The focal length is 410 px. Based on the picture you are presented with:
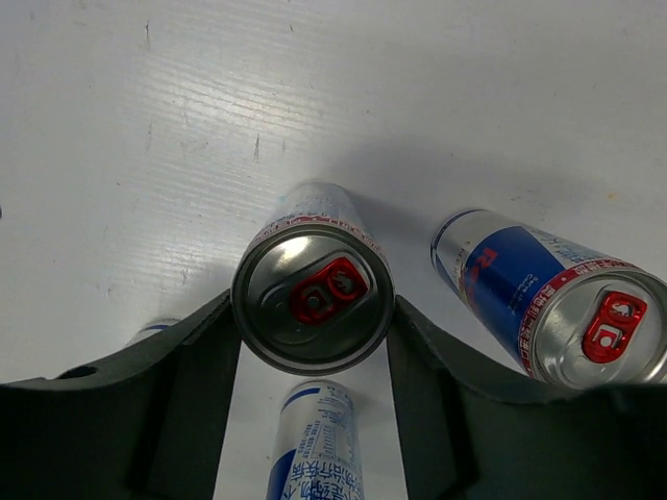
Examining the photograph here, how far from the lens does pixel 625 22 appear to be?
0.230 metres

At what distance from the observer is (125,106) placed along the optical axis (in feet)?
0.776

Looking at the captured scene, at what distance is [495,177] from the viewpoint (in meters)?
0.250

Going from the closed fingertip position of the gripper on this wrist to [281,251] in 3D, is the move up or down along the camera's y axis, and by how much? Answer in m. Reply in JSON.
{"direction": "up", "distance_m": 0.018}

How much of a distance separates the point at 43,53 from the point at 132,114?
0.057 m

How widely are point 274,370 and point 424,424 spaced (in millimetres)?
206

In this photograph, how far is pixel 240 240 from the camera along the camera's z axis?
25.7 centimetres

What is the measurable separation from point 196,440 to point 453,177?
207mm

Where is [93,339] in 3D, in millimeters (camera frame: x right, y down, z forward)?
(-161, 58, 272)

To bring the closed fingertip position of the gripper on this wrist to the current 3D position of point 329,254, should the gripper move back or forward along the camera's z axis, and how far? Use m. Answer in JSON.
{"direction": "back", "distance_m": 0.027}

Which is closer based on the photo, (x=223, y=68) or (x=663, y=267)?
(x=223, y=68)

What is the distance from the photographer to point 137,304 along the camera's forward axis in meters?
0.267

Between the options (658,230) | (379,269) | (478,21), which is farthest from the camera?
(658,230)

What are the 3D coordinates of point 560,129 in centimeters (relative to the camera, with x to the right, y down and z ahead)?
(13.8, -7.4, 24.4)

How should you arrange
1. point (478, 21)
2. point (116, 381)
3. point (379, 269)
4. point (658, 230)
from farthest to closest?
1. point (658, 230)
2. point (478, 21)
3. point (379, 269)
4. point (116, 381)

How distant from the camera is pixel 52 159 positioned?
0.243 metres

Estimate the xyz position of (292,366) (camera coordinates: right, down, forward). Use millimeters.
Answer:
(-13, 36, 131)

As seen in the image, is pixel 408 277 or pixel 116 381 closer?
pixel 116 381

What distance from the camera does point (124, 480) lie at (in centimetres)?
6.9

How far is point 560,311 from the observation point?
131mm

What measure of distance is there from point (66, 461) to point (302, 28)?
0.764 feet

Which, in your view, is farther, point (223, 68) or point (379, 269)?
point (223, 68)

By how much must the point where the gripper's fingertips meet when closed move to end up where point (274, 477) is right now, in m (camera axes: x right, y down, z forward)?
(-0.025, 0.102, 0.066)

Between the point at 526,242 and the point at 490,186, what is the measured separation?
9.3 centimetres

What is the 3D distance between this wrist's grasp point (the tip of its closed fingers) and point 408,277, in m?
0.128

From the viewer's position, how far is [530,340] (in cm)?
13.5

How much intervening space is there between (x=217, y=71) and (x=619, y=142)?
0.802 feet
